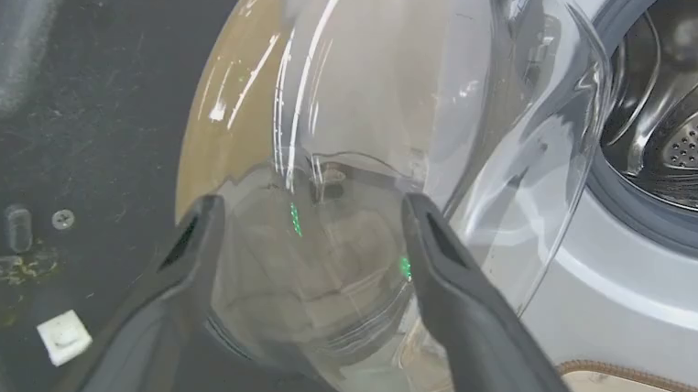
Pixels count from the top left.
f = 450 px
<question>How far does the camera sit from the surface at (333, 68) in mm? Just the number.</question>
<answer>193</answer>
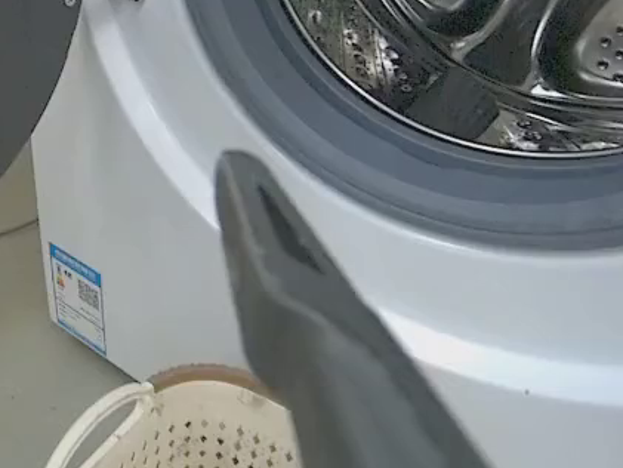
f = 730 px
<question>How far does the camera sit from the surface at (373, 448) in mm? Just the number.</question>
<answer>76</answer>
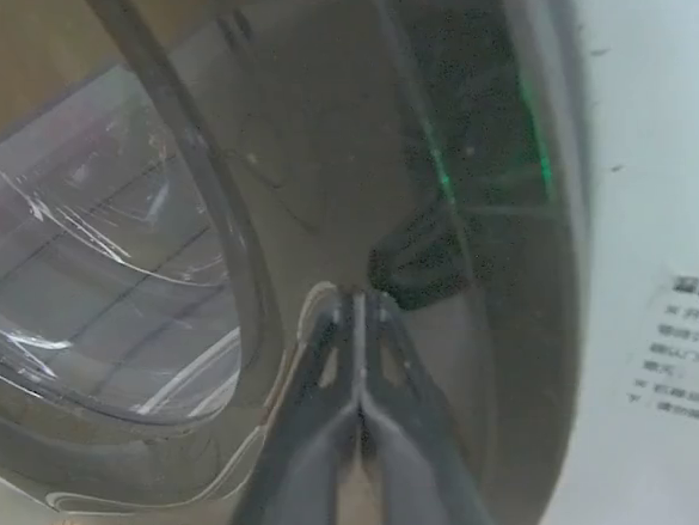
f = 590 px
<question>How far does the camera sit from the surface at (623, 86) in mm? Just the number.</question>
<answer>111</answer>
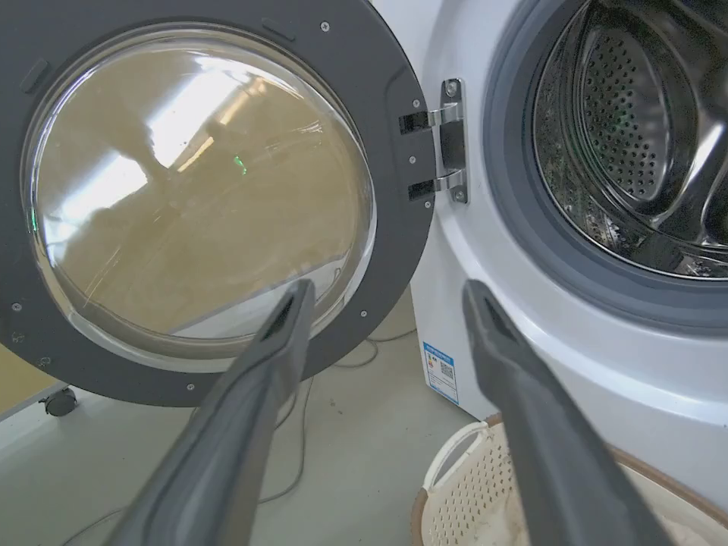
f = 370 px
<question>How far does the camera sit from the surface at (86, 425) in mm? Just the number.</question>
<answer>867</answer>
